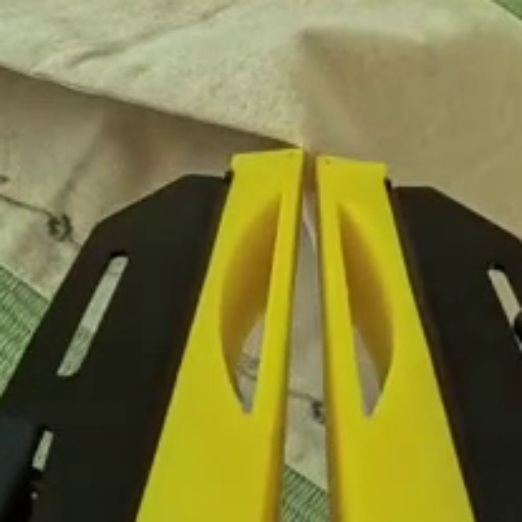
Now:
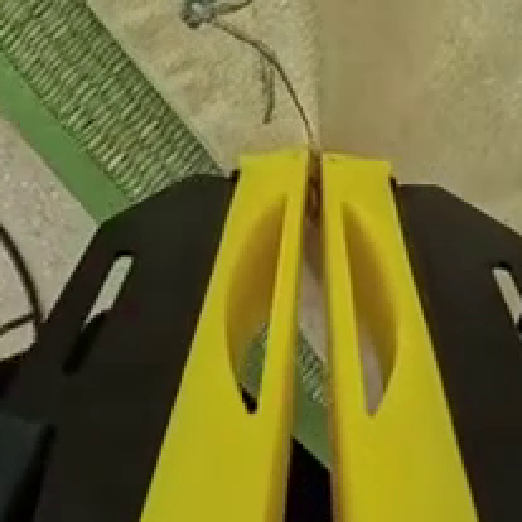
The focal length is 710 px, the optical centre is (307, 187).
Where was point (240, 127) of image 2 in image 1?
hidden
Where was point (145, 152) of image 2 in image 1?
hidden
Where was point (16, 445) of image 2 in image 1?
on the gripper
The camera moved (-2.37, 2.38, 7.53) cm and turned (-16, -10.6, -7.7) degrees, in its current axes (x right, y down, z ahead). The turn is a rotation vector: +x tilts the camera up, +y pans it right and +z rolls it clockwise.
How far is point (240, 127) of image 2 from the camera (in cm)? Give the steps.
In image 1: hidden, so can't triangulate
Estimated depth ≈ 17.3 cm
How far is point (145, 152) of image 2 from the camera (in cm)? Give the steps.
In image 1: hidden, so can't triangulate
Estimated depth ≈ 17.8 cm
